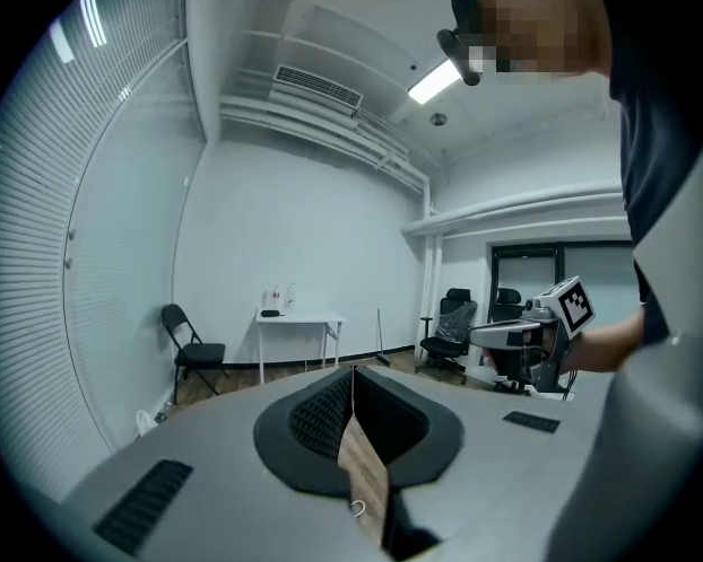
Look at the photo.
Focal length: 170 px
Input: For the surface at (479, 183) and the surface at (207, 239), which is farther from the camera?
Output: The surface at (479, 183).
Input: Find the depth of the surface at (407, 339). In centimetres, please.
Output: ~288 centimeters.
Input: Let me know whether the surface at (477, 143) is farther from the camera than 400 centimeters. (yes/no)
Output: No.
